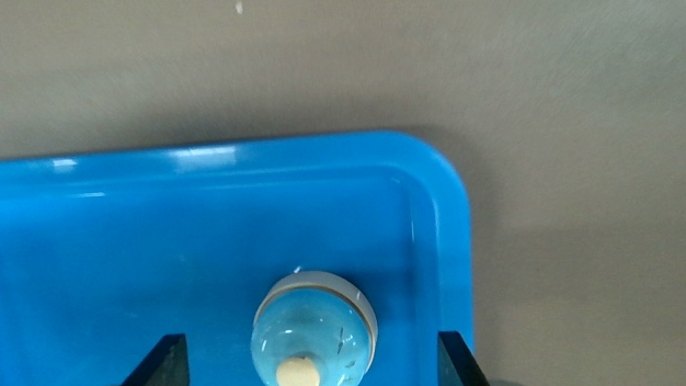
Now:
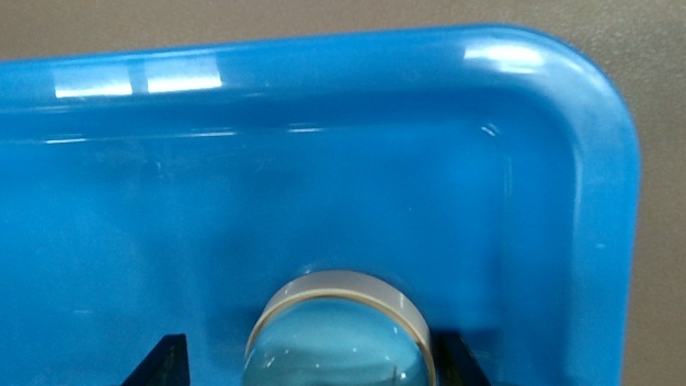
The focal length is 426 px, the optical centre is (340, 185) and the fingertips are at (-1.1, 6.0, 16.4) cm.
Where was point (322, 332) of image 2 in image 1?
[300, 309]
